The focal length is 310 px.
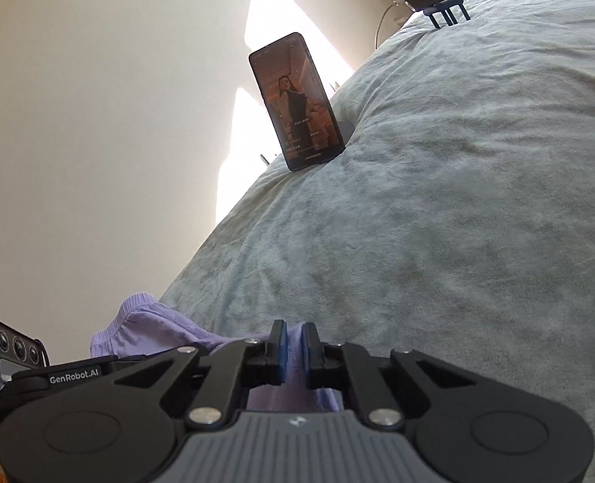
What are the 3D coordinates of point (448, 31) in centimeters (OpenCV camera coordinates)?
(25.1, -35.3, 37.7)

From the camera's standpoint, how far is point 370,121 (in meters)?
0.326

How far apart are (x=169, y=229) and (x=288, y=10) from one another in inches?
43.21

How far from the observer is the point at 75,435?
3.9cm

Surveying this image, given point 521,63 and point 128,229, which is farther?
point 128,229

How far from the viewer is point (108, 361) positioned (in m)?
0.153

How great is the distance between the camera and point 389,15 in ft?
4.922

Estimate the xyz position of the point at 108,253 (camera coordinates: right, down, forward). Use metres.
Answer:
(-0.584, 0.032, 0.819)

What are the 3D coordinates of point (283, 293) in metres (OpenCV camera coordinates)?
(-0.010, 0.038, 0.219)

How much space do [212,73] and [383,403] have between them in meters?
1.152

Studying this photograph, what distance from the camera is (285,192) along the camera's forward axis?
32.5cm

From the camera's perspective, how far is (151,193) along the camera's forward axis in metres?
0.886

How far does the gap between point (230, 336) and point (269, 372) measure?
144 mm

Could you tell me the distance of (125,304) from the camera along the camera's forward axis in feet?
0.993

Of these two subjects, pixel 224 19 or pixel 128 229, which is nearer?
pixel 128 229

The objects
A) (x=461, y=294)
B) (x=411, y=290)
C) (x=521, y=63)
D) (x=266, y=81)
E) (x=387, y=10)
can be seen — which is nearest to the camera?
(x=461, y=294)

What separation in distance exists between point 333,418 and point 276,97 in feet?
1.176

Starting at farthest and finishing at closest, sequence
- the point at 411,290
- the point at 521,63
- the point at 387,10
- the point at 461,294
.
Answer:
the point at 387,10
the point at 521,63
the point at 411,290
the point at 461,294

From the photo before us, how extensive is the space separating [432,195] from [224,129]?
957 millimetres

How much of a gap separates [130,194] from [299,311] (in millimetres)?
854

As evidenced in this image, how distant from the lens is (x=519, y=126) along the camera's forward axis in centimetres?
16.7

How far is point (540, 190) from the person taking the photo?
12.9 centimetres
